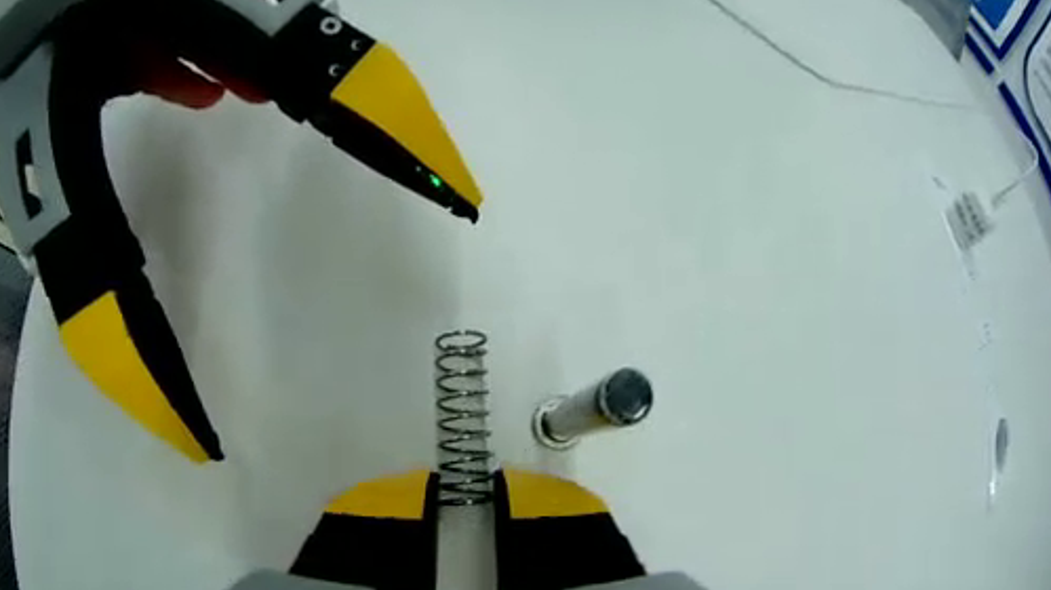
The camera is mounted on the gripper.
[request] For the metal pin at (616, 403) and the spring at (462, 350), which is farther from the camera? Reply in plain English.
[reply] Of the metal pin at (616, 403) and the spring at (462, 350), the more distant from the viewpoint is the spring.
